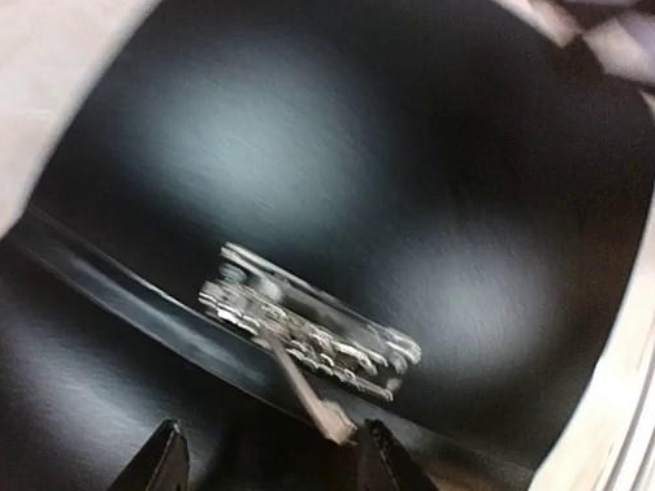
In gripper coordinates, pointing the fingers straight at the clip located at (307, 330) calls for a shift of 16 mm right and 48 mm down.
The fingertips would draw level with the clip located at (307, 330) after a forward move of 99 mm.
